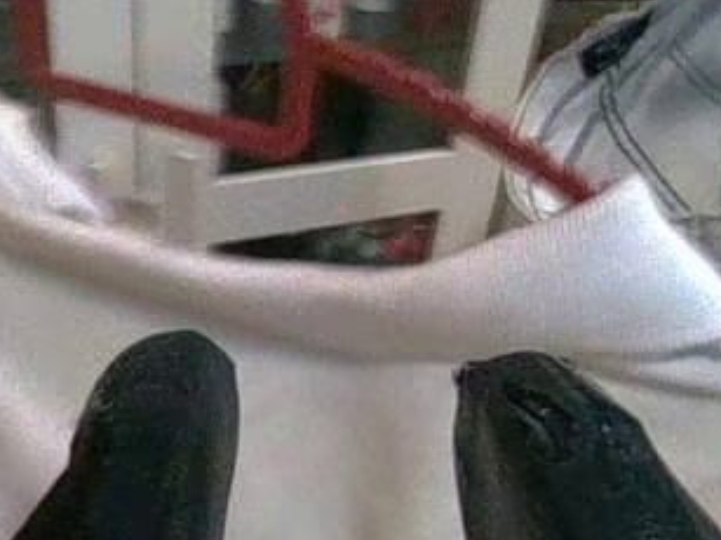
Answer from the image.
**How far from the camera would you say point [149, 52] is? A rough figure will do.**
69 cm

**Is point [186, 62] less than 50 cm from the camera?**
no

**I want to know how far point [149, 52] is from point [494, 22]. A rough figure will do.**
33 cm

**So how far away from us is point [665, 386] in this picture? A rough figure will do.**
20 cm

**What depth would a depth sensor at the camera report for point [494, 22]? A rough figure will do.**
87 cm

